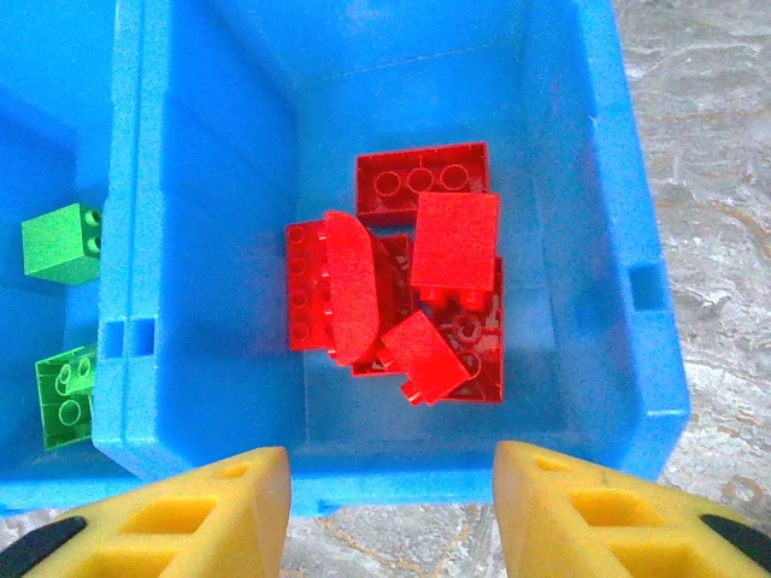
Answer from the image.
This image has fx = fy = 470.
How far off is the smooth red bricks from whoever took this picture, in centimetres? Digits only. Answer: 18.1
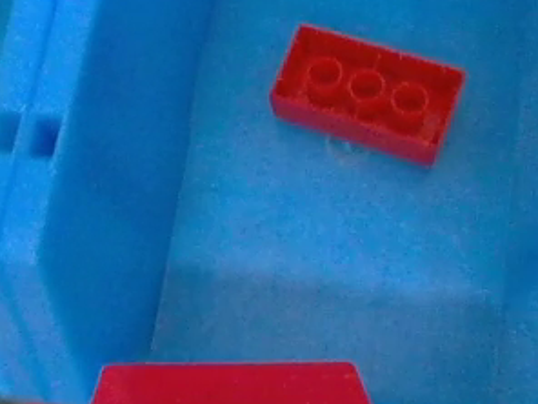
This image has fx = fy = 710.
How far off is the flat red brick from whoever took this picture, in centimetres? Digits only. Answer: 26.3
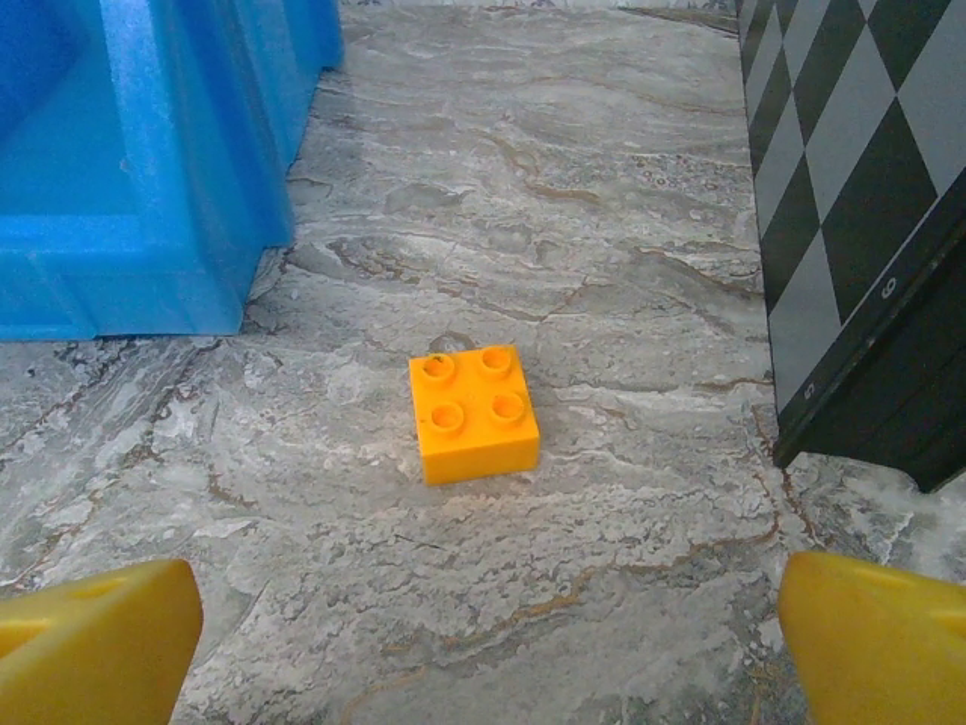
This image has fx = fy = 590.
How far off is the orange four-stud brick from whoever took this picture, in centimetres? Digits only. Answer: 15.9
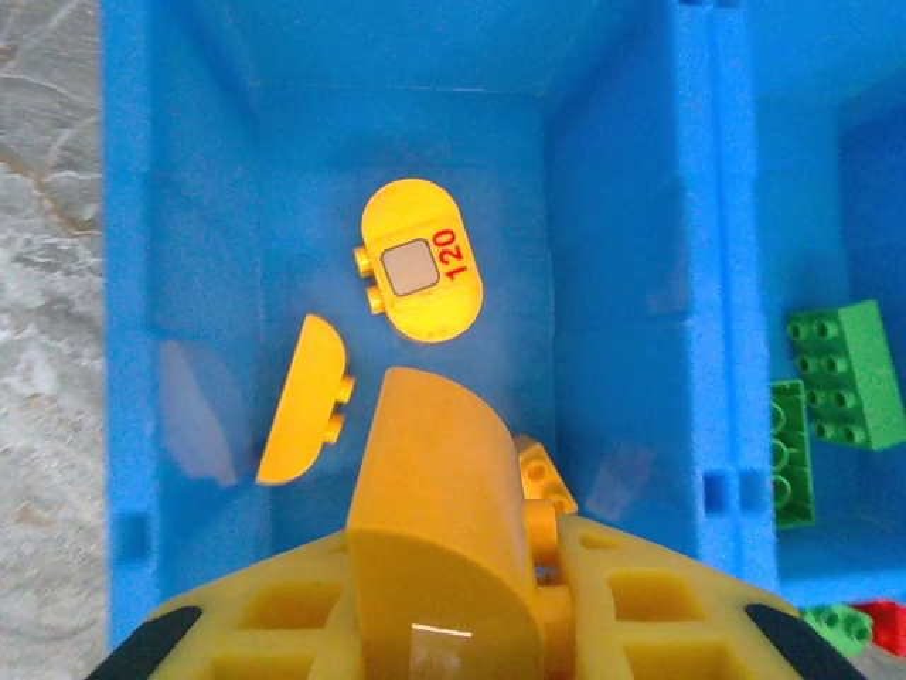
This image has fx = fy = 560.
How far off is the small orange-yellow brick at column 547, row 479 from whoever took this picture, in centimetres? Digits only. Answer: 21.9
